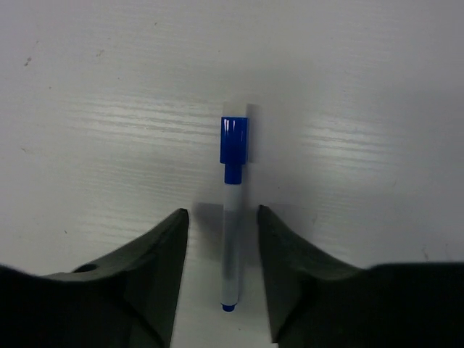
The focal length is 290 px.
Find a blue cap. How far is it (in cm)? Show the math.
Pixel: (234, 127)
Endpoints: (232, 183), (235, 117)
Size in the image = √((235 − 232)² + (183 − 117)²) = 66 px
True size ≈ 3.2 cm
Depth = focal length × true size ÷ size in the image = 290 × 3.2 ÷ 66 = 14.1 cm
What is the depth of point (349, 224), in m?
0.144
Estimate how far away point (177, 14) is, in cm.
14.3
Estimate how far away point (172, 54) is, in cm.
14.6
